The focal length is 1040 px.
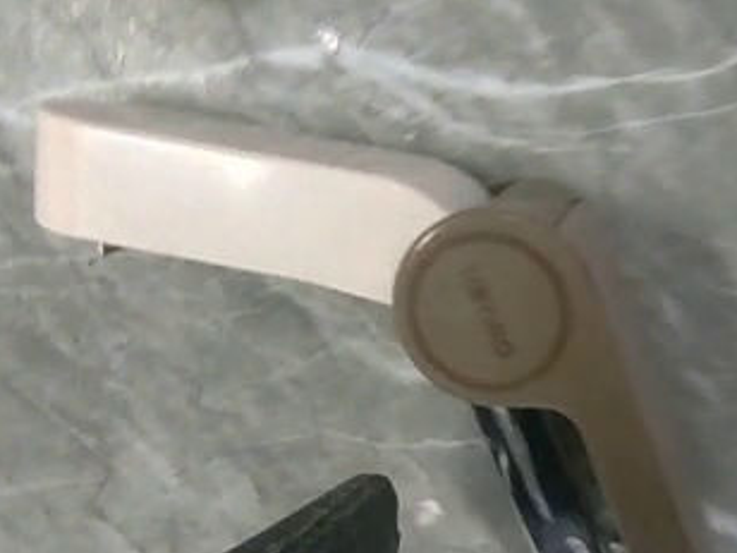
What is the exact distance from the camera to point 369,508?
0.462 ft

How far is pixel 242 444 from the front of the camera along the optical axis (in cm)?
17.8

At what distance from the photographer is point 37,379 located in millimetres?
185

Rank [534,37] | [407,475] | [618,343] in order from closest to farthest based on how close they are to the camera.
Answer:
[618,343], [534,37], [407,475]

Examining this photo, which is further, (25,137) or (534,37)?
(25,137)

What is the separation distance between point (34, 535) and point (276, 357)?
5.6 cm

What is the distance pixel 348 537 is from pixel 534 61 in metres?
0.07

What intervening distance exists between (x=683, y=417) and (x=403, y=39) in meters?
0.07

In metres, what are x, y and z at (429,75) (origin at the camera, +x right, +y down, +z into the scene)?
(0.009, -0.029, 0.155)

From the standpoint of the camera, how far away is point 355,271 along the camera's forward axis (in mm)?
145

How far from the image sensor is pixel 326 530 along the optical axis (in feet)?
0.41

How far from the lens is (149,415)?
181 millimetres

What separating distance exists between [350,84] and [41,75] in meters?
0.05

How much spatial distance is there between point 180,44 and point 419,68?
0.115 ft

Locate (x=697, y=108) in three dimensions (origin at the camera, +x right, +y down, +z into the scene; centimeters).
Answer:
(4.6, -2.4, 14.5)

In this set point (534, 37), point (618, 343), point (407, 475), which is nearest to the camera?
point (618, 343)

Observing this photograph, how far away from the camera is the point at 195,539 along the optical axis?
18.4 cm

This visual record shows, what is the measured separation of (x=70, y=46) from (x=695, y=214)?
3.71 inches

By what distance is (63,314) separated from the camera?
0.18 meters

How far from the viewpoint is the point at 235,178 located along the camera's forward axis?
148 millimetres

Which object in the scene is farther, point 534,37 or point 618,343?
point 534,37

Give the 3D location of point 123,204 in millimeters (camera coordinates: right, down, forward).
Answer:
(-31, -9, 154)
